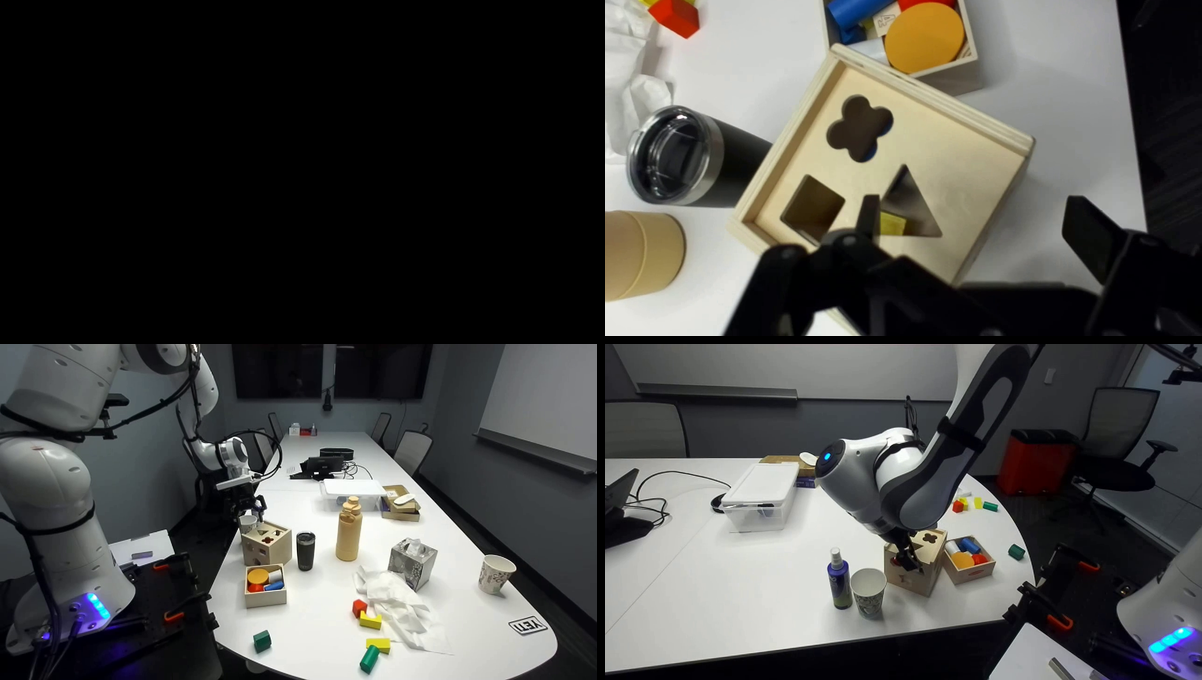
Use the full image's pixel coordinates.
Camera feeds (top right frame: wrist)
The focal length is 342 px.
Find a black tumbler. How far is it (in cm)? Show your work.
Location: (740, 160)
Edge pixels: (675, 204), (711, 117)
Size in the image = sqrt((711 - 675)^2 + (204 - 117)^2) = 94 px
Physical size ≈ 6.5 cm
Distance from the camera = focal length * physical size / size in the image = 342 * 6.5 / 94 = 23.6 cm
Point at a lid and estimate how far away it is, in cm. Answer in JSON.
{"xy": [967, 163], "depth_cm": 19.0}
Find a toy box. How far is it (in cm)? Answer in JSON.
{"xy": [931, 100], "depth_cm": 19.6}
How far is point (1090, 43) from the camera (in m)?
0.310
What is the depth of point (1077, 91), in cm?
30.6
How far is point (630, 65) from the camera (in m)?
0.426
